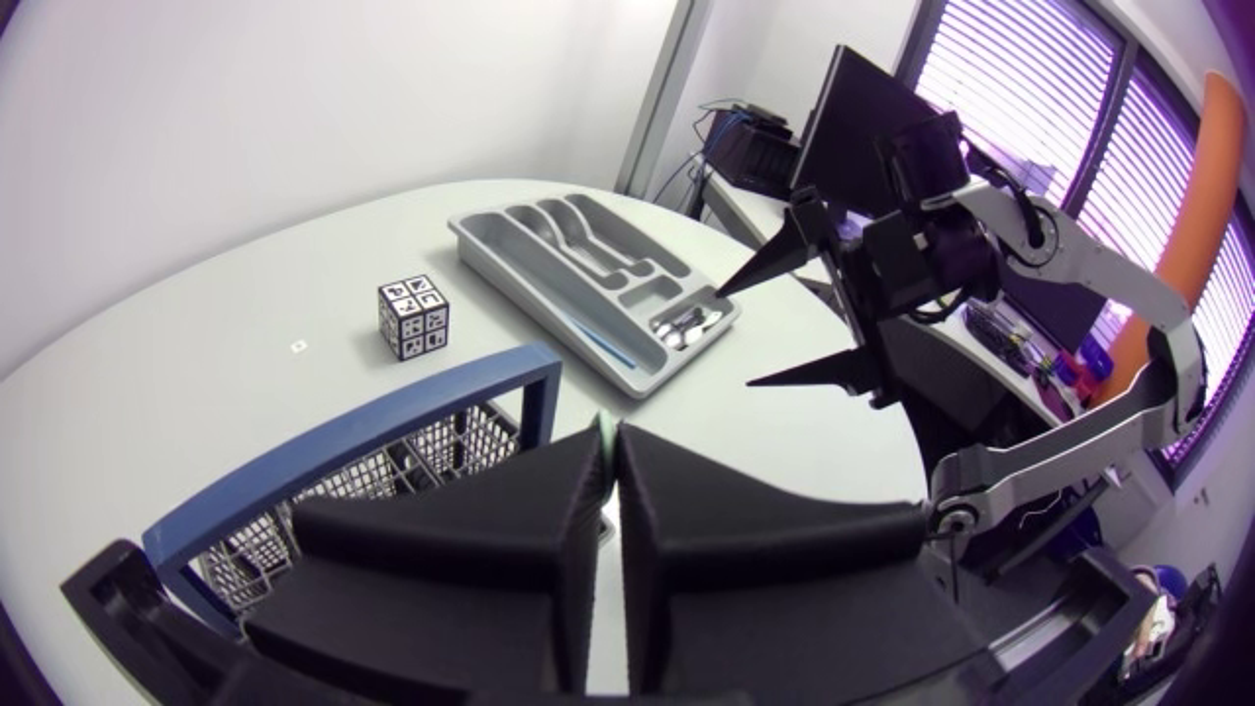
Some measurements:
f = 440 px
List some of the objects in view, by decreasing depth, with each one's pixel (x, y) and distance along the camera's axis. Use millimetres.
black computer monitor: [859, 104], 974 mm
gray cutlery tray: [583, 271], 648 mm
black and white cube: [412, 312], 415 mm

